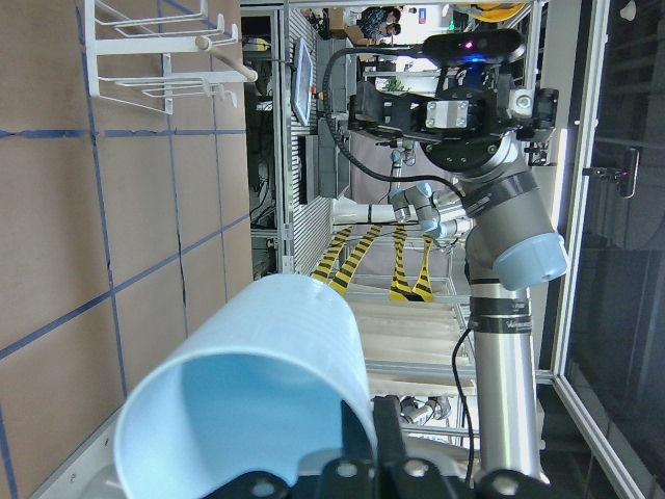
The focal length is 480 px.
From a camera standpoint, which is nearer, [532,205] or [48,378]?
[532,205]

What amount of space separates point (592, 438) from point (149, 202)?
4.420 ft

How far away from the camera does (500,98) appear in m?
0.313

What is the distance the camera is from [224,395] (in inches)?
7.24

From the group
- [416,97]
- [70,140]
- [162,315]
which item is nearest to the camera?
[416,97]

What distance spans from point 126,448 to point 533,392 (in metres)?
0.520

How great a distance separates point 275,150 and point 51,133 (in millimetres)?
1373

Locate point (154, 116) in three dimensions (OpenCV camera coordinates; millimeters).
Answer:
(-324, -235, 854)

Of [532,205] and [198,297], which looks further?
[198,297]

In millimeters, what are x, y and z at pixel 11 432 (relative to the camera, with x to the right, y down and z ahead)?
(-377, 214, 555)

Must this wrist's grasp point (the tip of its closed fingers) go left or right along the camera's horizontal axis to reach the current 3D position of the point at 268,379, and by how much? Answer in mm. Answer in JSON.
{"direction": "left", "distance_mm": 40}

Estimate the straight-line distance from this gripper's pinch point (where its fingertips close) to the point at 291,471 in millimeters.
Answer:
39

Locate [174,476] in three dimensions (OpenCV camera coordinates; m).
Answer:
(-0.051, 0.071, 0.151)

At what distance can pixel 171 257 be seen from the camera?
939 mm

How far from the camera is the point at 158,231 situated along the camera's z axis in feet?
2.901

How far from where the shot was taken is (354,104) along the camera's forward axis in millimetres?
333

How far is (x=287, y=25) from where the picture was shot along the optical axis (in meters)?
1.850

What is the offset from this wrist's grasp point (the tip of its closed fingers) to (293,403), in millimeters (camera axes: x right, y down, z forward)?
(-29, 4, 35)

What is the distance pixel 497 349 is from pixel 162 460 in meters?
0.462

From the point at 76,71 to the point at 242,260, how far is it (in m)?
0.778

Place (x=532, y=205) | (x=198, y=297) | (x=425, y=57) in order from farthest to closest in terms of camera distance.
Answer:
(x=198, y=297)
(x=532, y=205)
(x=425, y=57)

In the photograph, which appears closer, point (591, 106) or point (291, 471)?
point (291, 471)

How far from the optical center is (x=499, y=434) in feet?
1.790

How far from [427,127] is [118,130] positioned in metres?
0.571

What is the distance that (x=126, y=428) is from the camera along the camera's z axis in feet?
0.439

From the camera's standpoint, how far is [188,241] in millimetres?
1013

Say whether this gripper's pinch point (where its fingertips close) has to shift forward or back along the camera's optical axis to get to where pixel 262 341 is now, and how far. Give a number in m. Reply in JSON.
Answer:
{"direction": "back", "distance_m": 0.034}
